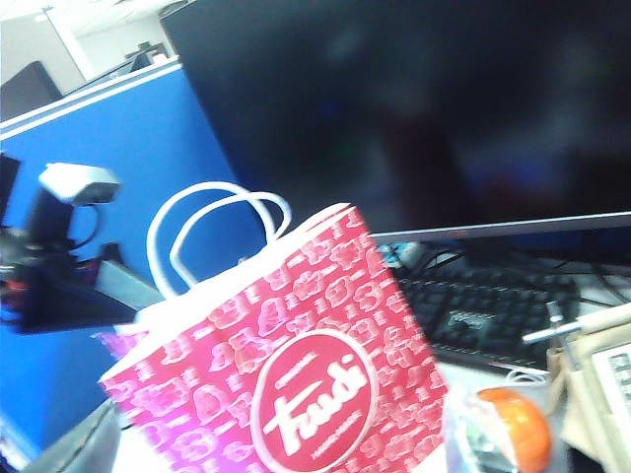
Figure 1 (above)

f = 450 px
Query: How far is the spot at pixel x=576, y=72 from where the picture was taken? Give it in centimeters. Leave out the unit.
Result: 40.1
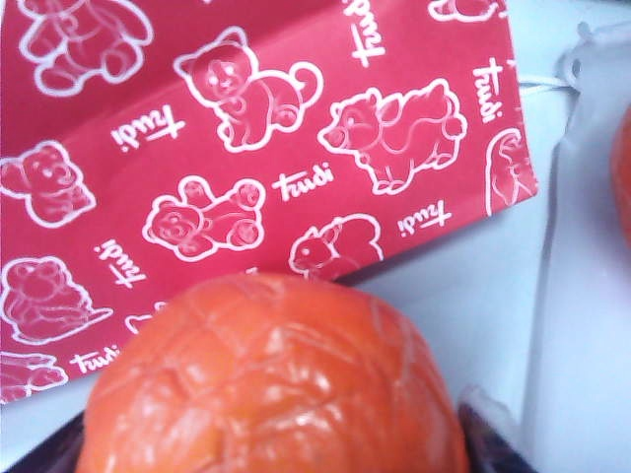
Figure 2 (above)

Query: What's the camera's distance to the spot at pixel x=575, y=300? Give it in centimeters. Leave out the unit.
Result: 12.9
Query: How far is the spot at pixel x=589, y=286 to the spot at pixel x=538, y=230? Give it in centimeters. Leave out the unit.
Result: 2.2
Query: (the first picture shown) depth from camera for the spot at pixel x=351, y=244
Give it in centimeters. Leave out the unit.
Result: 37.9
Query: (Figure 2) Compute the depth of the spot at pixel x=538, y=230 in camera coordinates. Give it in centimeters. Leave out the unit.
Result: 14.1
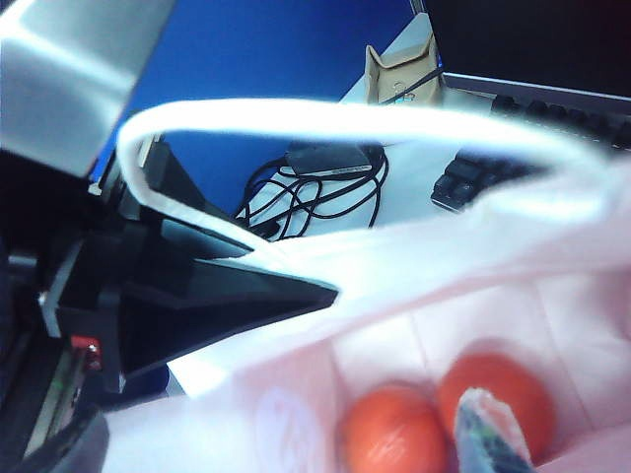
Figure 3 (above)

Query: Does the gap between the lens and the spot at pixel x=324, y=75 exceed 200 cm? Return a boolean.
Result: False
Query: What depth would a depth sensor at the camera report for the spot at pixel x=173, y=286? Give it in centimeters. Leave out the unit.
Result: 14.1
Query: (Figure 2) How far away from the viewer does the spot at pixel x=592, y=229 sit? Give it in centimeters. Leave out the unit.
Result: 13.7
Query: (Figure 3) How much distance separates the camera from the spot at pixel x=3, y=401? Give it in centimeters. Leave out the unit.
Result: 11.9
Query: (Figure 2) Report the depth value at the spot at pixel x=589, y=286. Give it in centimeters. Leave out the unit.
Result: 13.0
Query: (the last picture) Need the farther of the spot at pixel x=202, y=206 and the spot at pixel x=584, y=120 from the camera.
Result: spot at pixel x=584, y=120
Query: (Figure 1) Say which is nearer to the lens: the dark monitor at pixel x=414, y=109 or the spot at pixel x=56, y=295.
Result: spot at pixel x=56, y=295
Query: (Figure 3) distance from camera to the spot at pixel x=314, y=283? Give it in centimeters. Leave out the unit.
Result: 16.5
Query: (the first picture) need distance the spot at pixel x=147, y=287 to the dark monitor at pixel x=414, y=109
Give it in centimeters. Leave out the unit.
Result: 32.6
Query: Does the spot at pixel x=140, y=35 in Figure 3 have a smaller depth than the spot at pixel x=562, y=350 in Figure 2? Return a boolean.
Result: True
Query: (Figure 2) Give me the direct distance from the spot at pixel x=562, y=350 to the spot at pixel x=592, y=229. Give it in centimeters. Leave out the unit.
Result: 4.0
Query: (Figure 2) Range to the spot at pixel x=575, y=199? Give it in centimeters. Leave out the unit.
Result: 14.3
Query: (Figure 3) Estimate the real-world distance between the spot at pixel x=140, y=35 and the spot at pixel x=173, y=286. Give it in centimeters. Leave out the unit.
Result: 7.8
